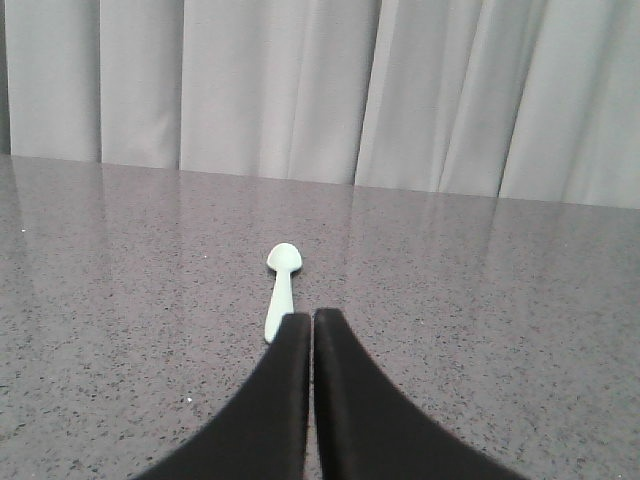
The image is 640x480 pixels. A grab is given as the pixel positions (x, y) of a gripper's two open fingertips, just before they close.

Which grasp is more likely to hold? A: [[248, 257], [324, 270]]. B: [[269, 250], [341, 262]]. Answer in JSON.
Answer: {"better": "A", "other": "slips"}

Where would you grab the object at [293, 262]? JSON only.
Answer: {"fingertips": [[262, 286], [303, 290]]}

